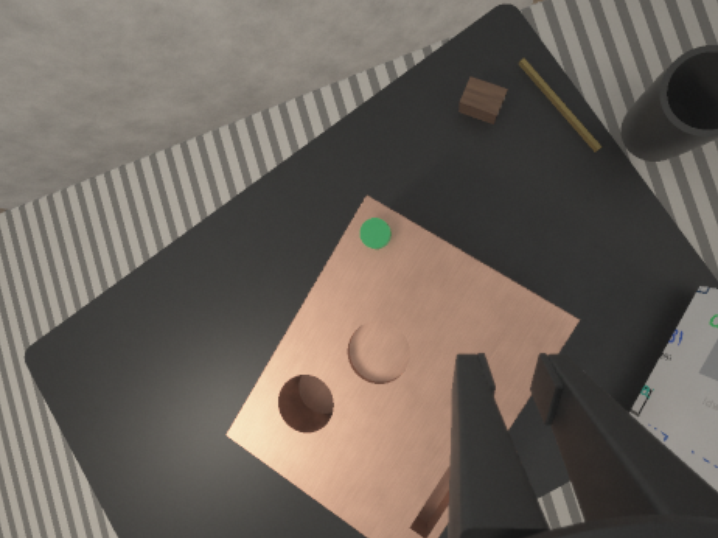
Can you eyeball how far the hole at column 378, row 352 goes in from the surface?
Approx. 0.5 centimetres
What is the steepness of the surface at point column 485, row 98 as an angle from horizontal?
Approx. 0 degrees
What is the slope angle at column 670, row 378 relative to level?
Approx. 70 degrees
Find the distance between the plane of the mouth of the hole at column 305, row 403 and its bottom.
Approx. 3.9 centimetres
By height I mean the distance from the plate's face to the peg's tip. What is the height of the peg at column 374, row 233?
Approx. 0.7 centimetres
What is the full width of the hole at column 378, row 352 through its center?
Approx. 3.8 centimetres
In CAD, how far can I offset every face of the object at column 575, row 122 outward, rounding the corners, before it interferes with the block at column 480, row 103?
Approx. 2.2 centimetres
